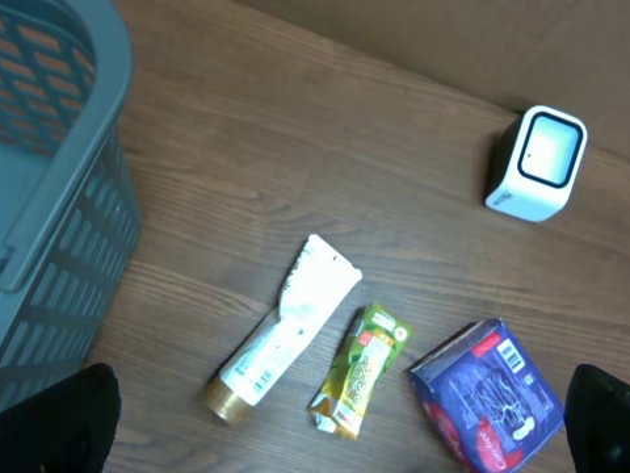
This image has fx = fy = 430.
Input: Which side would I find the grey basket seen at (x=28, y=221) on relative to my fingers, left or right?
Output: left
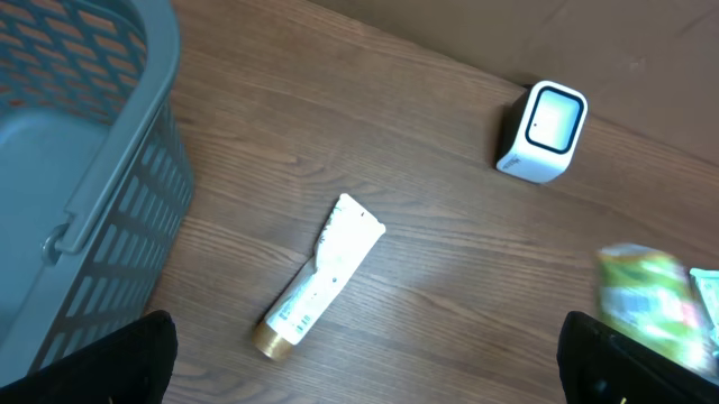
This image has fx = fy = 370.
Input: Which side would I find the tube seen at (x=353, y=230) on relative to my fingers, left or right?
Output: left
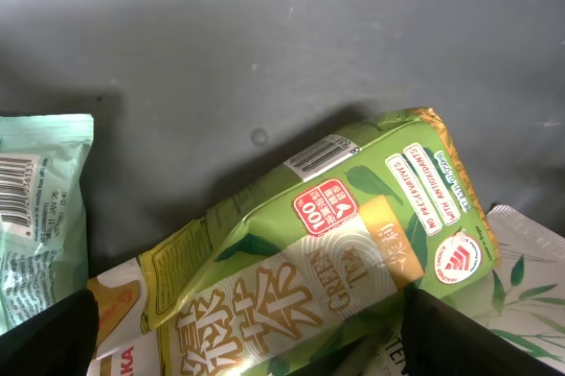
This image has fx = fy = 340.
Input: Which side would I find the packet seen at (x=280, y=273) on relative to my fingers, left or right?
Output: right
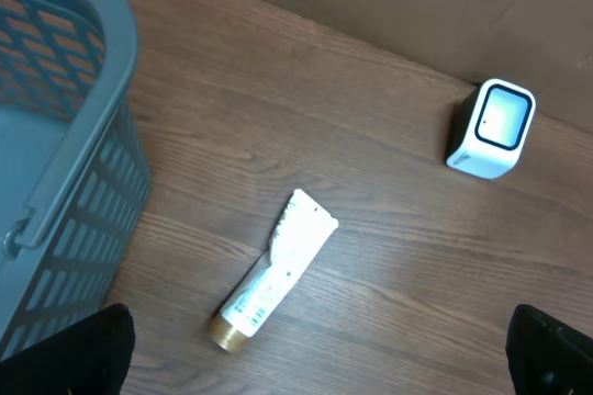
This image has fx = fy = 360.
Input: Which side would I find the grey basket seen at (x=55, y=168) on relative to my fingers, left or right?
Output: left
